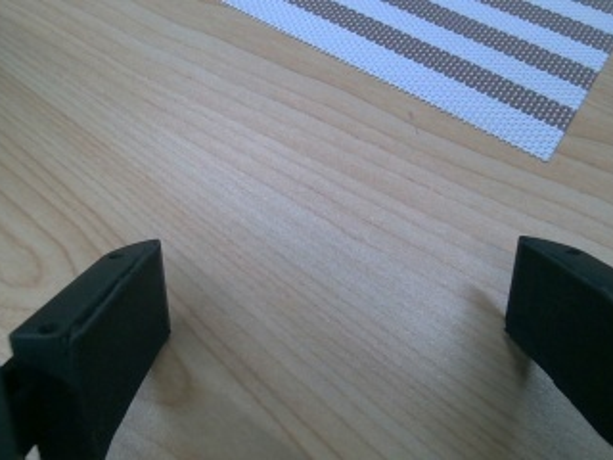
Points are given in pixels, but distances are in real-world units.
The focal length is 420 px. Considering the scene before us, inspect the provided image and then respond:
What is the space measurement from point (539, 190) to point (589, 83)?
0.052 meters

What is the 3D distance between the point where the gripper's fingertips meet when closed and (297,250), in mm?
11

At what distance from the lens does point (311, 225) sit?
0.373ft

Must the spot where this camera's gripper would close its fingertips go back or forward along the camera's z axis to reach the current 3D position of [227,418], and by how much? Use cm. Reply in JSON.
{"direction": "back", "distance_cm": 2.2}

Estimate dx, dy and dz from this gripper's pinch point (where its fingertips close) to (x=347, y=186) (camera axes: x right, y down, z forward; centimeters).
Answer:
(0.4, -1.9, 0.7)

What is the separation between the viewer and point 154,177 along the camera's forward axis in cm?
12.0

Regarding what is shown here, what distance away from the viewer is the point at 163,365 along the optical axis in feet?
0.313

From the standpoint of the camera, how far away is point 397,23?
0.155 metres

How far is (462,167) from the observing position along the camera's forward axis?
124 millimetres

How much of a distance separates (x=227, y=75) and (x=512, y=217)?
10.1 cm

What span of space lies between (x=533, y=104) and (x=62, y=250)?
5.85 inches

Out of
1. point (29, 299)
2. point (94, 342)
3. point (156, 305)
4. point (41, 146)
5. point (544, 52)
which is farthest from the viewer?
point (544, 52)

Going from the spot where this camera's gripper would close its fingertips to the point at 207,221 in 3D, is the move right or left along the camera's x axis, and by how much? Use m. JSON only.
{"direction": "left", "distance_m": 0.035}

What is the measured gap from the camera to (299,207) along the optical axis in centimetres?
11.6

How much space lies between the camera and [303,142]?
127 millimetres

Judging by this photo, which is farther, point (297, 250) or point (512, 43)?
point (512, 43)

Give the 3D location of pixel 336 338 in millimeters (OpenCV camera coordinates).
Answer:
(7, 26, 99)

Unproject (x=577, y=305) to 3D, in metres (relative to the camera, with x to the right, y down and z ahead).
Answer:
(0.044, 0.012, 0.068)

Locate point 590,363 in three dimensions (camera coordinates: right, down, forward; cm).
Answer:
(4.5, 2.1, 6.6)

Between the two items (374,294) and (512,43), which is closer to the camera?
(374,294)

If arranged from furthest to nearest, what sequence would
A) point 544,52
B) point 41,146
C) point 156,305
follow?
point 544,52 → point 41,146 → point 156,305

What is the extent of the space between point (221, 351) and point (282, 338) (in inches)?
0.57

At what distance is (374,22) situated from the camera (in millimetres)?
155

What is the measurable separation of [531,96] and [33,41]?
175mm

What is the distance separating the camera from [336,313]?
102 mm

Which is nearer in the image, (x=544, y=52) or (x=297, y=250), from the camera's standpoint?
(x=297, y=250)

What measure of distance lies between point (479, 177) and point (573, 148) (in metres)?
0.034
